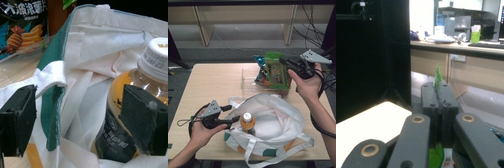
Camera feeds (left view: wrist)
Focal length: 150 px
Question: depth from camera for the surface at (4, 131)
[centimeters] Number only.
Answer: 6.3

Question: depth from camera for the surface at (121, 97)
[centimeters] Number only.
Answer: 11.3

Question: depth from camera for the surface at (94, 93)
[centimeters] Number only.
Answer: 30.0

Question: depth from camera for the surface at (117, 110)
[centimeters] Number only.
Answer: 12.3

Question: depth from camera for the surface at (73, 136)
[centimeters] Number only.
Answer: 22.5

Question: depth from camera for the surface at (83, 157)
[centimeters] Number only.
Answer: 16.3

